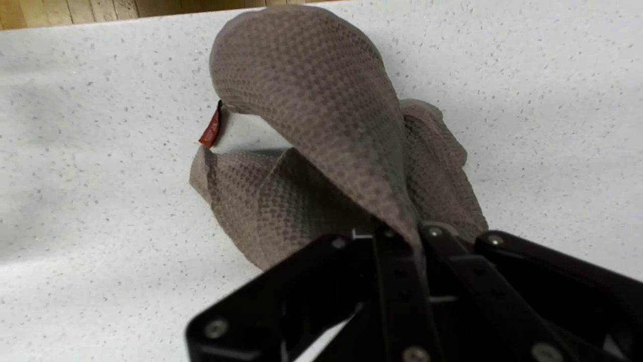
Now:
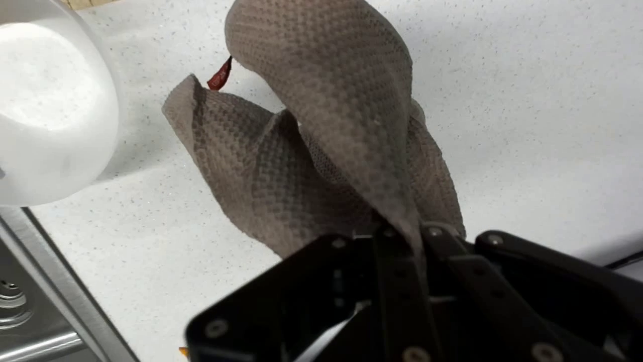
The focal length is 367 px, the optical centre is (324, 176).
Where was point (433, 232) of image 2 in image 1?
on the gripper
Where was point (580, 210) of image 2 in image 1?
out of view
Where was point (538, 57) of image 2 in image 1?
[597, 177]
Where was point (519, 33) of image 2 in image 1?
[574, 143]
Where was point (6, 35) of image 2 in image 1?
out of view
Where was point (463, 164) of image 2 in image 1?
hidden
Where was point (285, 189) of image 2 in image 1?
moved
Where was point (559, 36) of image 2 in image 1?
[628, 154]
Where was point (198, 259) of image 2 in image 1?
out of view
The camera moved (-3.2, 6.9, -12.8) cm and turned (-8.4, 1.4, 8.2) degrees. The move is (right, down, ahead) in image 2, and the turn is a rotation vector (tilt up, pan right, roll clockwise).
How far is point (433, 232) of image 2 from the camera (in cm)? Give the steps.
In image 1: it moves with the camera, so can't triangulate
Depth ≈ 12.5 cm
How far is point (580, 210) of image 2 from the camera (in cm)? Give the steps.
In image 1: out of view, so can't triangulate
Depth ≈ 63.2 cm
